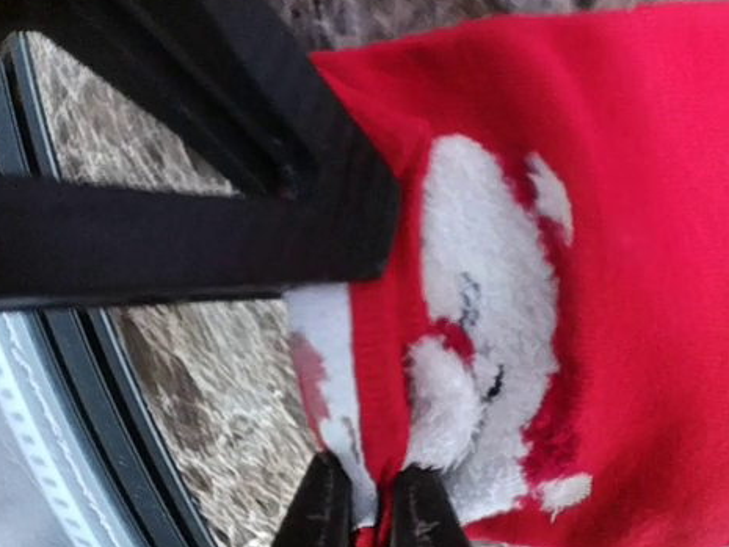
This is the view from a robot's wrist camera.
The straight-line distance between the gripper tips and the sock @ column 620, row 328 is 44 mm.
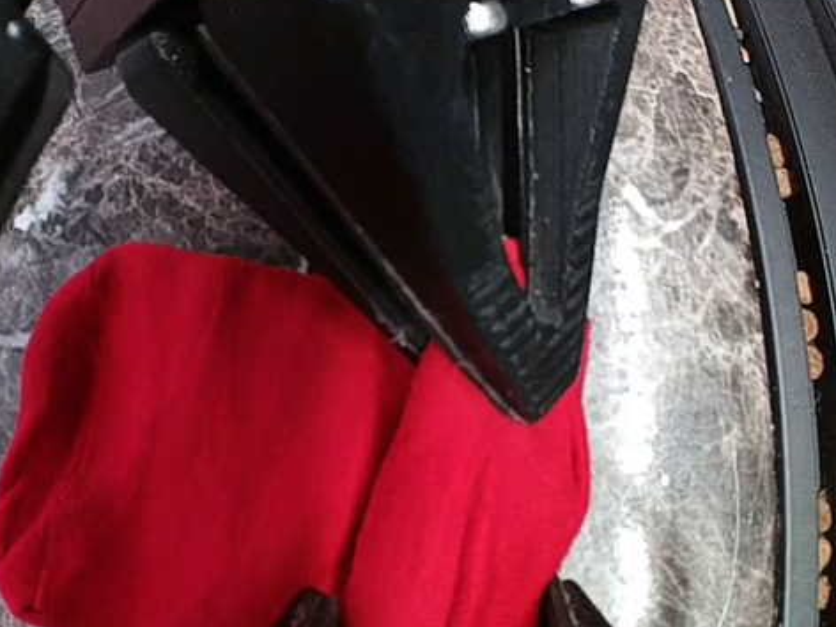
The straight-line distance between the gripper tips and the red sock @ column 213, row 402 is 55 mm.
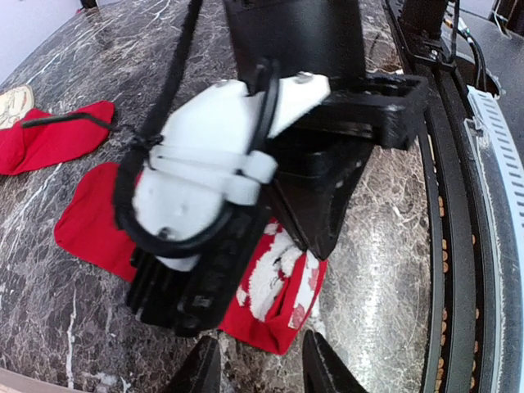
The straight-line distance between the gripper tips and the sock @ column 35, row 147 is 312 mm.
